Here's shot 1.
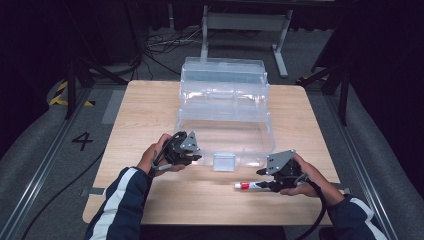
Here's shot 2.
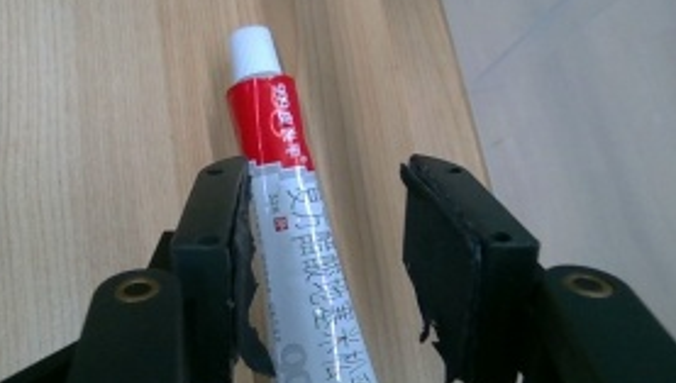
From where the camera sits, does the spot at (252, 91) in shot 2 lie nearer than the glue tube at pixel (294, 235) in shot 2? No.
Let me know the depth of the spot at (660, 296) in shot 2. About 0.19 m.
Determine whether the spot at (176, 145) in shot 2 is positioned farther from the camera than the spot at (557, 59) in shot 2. No.
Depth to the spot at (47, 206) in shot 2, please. About 0.15 m.
